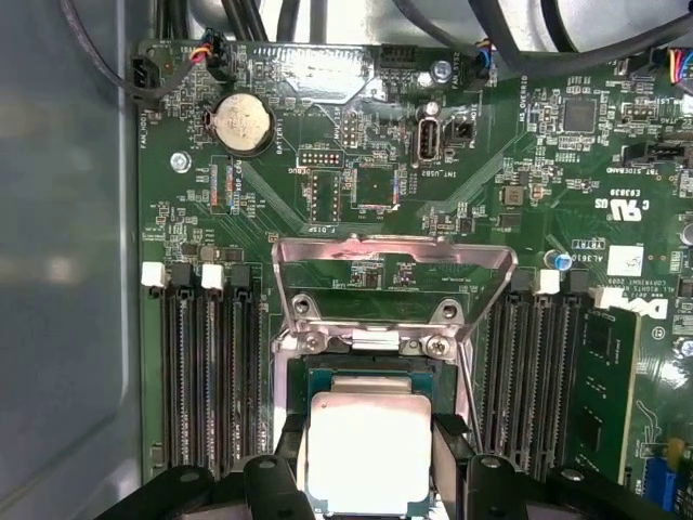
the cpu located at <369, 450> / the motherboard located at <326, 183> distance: 98mm
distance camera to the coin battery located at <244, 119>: 154mm
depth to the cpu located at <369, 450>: 151mm
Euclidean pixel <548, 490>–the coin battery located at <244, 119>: 147mm
